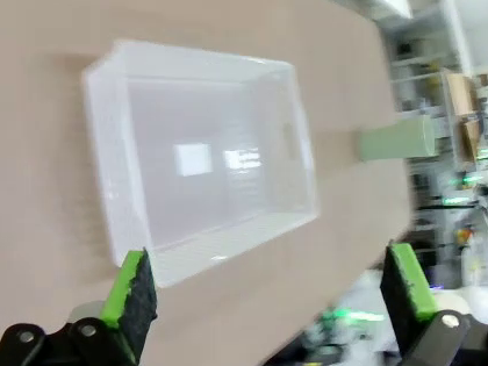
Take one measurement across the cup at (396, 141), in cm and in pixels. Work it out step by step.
Real size ~ 7.1 cm
Edges: (395, 123), (397, 158)
Size in pixels = sqrt((397 - 395)**2 + (158 - 123)**2) = 35 px
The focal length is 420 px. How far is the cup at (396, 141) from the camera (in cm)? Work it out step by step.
Depth = focal length * real size / size in pixels = 420 * 7.1 / 35 = 85.2 cm
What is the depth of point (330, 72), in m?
0.820
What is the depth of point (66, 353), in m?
0.092
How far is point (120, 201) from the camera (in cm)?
35.5
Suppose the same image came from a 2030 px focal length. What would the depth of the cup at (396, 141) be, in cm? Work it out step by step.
Depth = focal length * real size / size in pixels = 2030 * 7.1 / 35 = 411.8 cm
